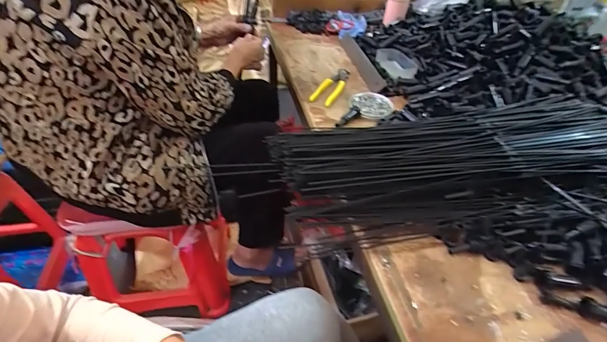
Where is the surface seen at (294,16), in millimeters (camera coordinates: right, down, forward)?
(-26, -477, 1049)

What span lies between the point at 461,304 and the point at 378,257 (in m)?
0.110

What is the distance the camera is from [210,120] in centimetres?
72.8

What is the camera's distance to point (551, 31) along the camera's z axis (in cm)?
72.4

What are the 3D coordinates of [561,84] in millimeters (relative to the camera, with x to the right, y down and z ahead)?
(526, -177, 661)

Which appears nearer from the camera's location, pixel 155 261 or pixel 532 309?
pixel 532 309

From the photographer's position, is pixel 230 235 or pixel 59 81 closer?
pixel 59 81

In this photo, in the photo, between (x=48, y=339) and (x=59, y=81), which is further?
(x=59, y=81)

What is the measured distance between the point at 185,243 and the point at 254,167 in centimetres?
32.6

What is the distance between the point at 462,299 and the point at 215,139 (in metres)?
0.595

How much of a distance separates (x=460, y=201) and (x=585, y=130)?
0.242 meters

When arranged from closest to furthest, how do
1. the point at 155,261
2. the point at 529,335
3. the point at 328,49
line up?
the point at 529,335
the point at 328,49
the point at 155,261

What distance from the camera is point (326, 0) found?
3.477 feet

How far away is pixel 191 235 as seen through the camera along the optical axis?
89.5cm

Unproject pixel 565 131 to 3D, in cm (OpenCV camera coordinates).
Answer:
(40.6, -6.2, 50.0)

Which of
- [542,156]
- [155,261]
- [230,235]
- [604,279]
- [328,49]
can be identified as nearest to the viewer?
[604,279]

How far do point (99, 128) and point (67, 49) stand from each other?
143mm

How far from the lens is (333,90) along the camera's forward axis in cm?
72.6

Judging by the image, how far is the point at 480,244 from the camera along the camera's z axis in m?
0.437

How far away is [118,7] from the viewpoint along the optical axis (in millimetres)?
538

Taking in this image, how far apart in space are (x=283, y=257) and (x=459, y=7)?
887 millimetres

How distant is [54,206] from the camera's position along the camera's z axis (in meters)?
1.281

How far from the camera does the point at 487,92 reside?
2.228ft
